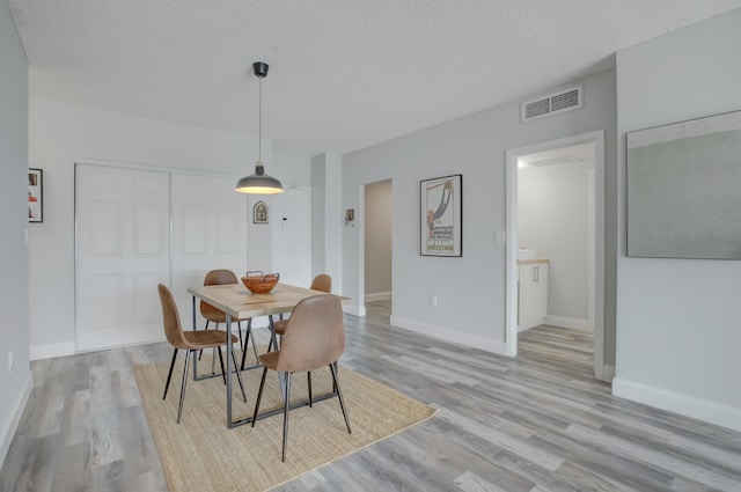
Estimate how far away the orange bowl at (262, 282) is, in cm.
278.3
